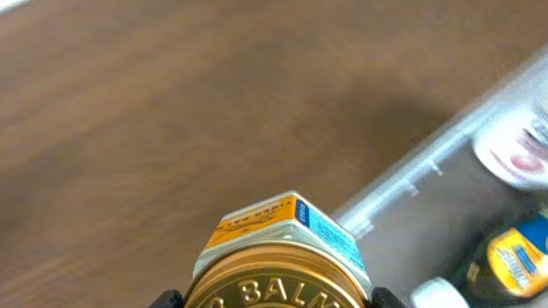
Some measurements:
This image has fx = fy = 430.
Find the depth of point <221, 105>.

About 33.9 cm.

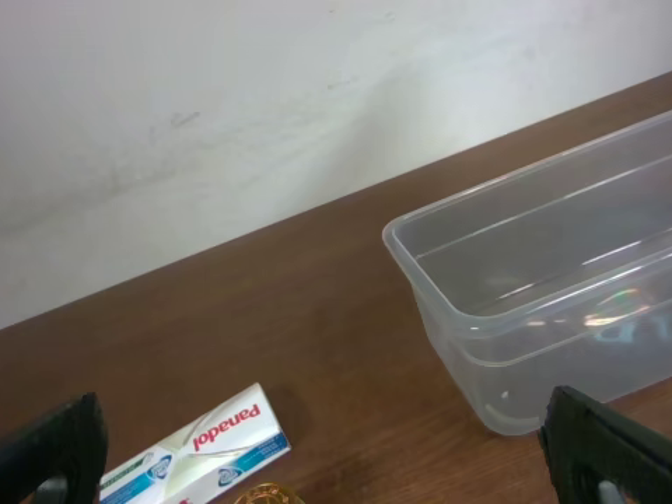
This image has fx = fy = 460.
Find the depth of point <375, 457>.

About 27.8 cm.

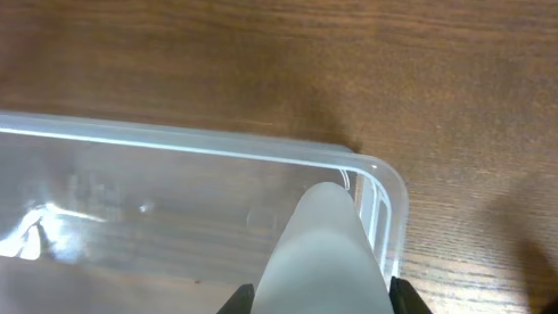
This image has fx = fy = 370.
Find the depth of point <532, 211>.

About 23.2 cm.

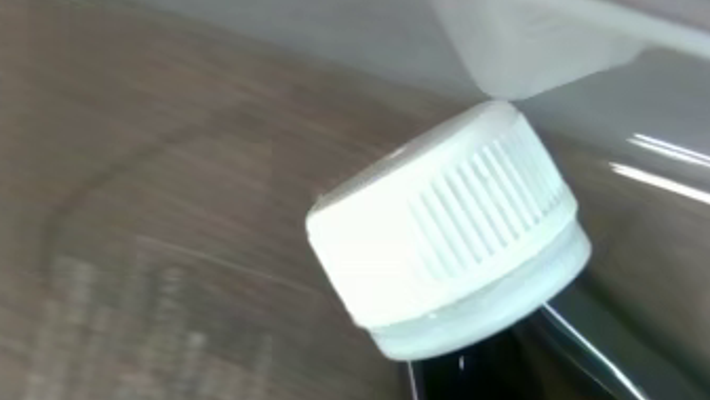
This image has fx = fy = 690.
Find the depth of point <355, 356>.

About 11.4 cm.

